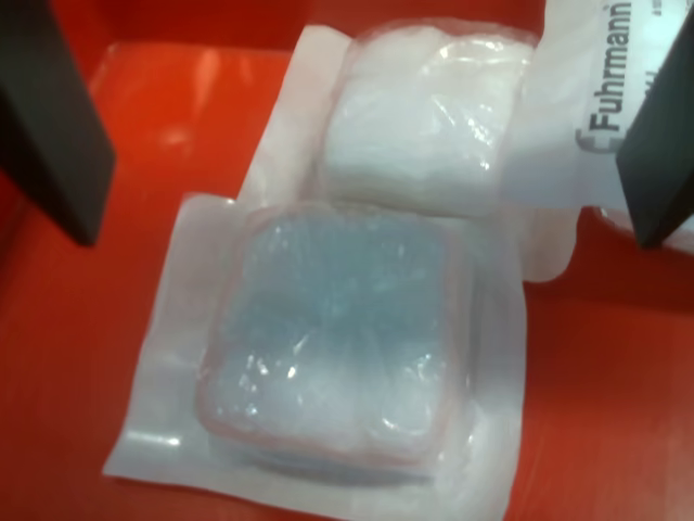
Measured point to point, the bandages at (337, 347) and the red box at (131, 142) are 4.3 inches apart.
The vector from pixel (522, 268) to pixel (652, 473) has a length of 2.0 inches.
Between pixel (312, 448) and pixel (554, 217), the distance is 2.9 inches.
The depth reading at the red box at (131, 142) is 7.9 inches.
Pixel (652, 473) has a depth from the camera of 5.3 inches.
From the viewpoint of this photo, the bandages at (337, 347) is 5.0 inches away.
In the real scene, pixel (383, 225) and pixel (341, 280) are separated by 0.6 inches, point to point.
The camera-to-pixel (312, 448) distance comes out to 5.0 inches.
